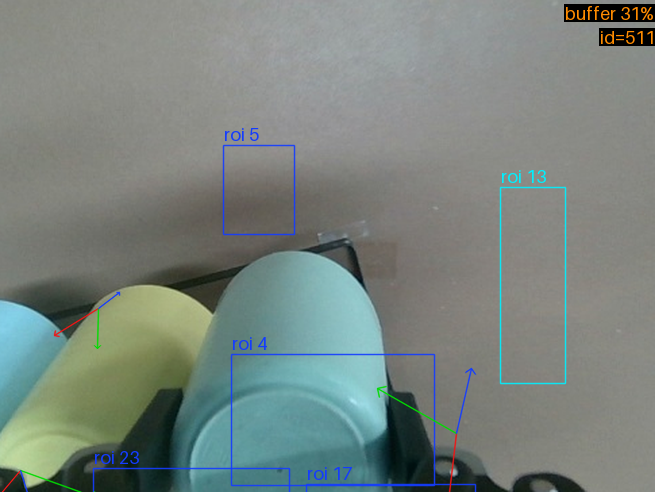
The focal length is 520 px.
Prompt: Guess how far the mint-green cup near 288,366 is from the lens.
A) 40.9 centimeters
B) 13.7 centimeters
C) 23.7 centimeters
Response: B

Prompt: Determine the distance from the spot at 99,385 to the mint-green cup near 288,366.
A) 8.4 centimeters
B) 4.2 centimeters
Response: A

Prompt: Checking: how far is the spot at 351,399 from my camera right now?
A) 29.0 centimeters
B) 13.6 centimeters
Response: B

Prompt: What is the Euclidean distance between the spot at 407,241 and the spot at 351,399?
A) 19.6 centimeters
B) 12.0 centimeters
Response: A

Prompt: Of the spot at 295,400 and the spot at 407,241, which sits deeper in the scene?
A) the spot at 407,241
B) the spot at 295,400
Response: A

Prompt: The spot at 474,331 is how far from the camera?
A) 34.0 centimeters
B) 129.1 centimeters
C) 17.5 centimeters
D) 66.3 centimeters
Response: A

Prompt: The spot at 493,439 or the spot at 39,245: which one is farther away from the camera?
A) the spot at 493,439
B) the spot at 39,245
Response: A

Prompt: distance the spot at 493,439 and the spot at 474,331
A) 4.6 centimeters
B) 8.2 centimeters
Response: B

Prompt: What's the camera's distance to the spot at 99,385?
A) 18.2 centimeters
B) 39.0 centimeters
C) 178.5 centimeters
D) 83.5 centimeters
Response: A

